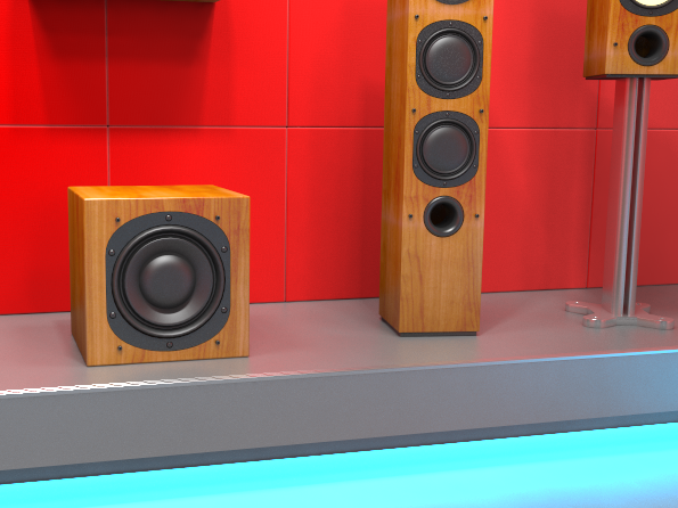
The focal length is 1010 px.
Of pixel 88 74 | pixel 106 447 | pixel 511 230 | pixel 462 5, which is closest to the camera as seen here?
pixel 106 447

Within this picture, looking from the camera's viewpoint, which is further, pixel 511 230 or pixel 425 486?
pixel 511 230

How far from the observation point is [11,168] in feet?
8.52

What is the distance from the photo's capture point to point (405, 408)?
2199 mm

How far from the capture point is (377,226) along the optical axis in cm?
298

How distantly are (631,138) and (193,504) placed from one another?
145 centimetres

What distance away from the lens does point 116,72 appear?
2.66m

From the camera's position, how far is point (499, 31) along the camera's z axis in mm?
3027

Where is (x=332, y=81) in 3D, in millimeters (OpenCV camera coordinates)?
(-21, -487, 2869)

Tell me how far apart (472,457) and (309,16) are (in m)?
1.28

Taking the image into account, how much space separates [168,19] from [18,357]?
1016 mm

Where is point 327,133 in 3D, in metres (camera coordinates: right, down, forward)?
(-0.03, -0.34, 2.88)

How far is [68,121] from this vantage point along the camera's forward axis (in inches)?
104

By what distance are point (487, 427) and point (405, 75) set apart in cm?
88

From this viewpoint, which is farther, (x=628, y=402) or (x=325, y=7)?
(x=325, y=7)

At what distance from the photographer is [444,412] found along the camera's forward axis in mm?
2232

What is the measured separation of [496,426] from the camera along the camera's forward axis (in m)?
2.28

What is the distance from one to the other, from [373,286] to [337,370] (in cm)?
88

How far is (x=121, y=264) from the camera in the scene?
2114 millimetres

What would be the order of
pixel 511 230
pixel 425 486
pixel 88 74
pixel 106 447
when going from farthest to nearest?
pixel 511 230 > pixel 88 74 > pixel 425 486 > pixel 106 447

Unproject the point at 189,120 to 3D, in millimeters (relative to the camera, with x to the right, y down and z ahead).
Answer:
(-407, -365, 2743)

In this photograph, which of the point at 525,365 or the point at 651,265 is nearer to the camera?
the point at 525,365

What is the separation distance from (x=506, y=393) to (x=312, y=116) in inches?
39.9
